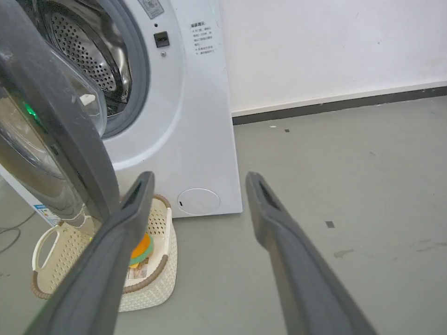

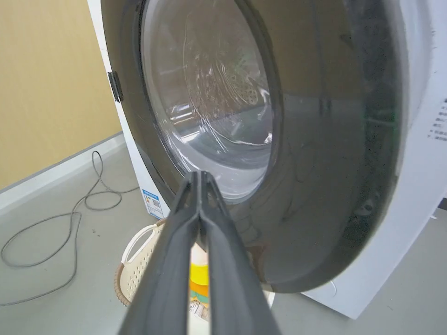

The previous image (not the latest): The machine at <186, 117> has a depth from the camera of 443 mm.
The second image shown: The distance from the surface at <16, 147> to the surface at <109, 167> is 380 mm.
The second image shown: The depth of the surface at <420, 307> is 549 mm.
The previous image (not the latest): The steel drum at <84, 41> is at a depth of 687 mm.
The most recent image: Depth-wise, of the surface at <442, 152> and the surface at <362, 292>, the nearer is the surface at <442, 152>.
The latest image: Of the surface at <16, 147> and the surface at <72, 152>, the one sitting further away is the surface at <72, 152>.
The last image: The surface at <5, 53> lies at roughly 681 mm from the camera.
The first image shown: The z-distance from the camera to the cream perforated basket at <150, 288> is 413 mm.
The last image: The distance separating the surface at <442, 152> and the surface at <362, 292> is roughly 306 mm.
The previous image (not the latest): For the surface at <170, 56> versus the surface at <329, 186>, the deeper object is the surface at <329, 186>.
